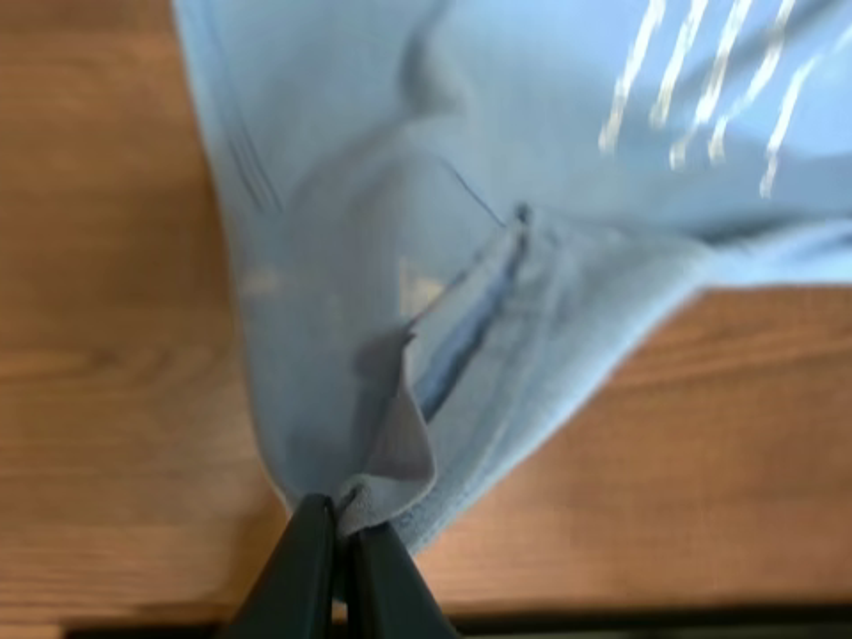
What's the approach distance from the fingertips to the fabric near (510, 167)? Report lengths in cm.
22.8 cm
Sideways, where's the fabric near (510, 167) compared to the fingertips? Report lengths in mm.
right by 85 mm
